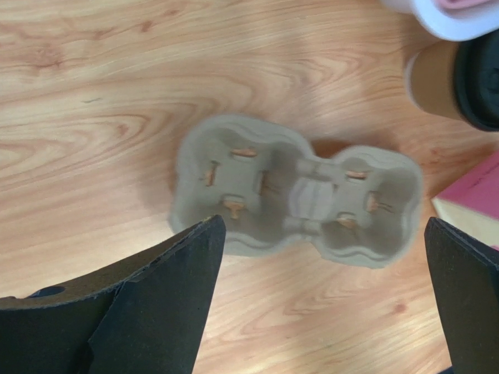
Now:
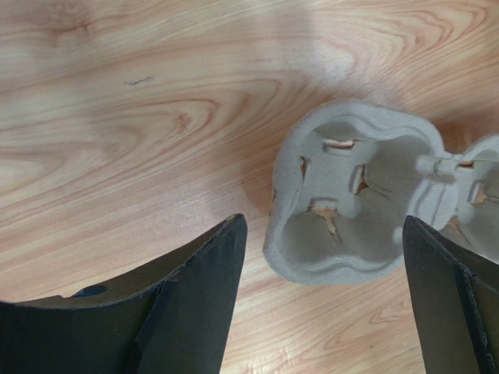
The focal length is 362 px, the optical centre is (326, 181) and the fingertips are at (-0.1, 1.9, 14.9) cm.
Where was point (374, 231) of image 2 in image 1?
[269, 218]
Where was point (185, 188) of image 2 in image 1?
[122, 179]
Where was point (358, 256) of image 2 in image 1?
[251, 235]
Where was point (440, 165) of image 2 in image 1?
[318, 169]
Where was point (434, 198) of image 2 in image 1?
[310, 192]
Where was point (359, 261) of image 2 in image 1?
[250, 239]
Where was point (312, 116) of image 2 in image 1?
[202, 123]
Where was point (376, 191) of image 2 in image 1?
[272, 190]
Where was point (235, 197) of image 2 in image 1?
[160, 188]
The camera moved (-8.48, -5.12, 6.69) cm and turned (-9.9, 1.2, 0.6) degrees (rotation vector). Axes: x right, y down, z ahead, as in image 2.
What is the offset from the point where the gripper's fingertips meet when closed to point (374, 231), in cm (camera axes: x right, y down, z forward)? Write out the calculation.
In image 1: (269, 218)
Lens distortion: small
With the camera's turn undone = (269, 218) rotated by (9.9, -1.2, -0.6) degrees = (261, 156)
Parallax in x = 261 - 374 = -113 px
Pixels from centre = 261 - 326 = -65 px
Depth = (focal length * move right - pixels from centre * move ahead) / parallax = (362 * (-8.48) - (-65) * 6.69) / (-113) = (-3069.76 - (-434.85)) / (-113) = -2634.91 / (-113) = 23.3 cm
Right of the camera = (x - centre x) * depth / focal length = (374 - 326) * 23.3 / 362 = 3.1 cm
Down from the camera = (y - centre y) * depth / focal length = (231 - 181) * 23.3 / 362 = 3.2 cm
From the fingertips = (right, down, depth) - fingertips = (3.1, 3.2, 23.3) - (-0.1, 1.9, 14.9) = (3.2, 1.3, 8.4) cm
Would the fingertips close on that exact spot? no
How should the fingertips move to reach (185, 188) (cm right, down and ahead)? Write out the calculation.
In image 1: (122, 179)
Lens distortion: small
With the camera's turn undone = (122, 179) rotated by (9.9, -1.2, -0.6) degrees = (108, 118)
Parallax in x = 108 - 185 = -77 px
Pixels from centre = 108 - 326 = -218 px
Depth = (focal length * move right - pixels from centre * move ahead) / parallax = (362 * (-8.48) - (-218) * 6.69) / (-77) = (-3069.76 - (-1458.42)) / (-77) = -1611.34 / (-77) = 20.9 cm
Right of the camera = (x - centre x) * depth / focal length = (185 - 326) * 20.9 / 362 = -8.1 cm
Down from the camera = (y - centre y) * depth / focal length = (188 - 181) * 20.9 / 362 = 0.4 cm
From the fingertips = (right, down, depth) - fingertips = (-8.1, 0.4, 20.9) - (-0.1, 1.9, 14.9) = (-8.0, -1.5, 6.0) cm
Would the fingertips close on that exact spot? no
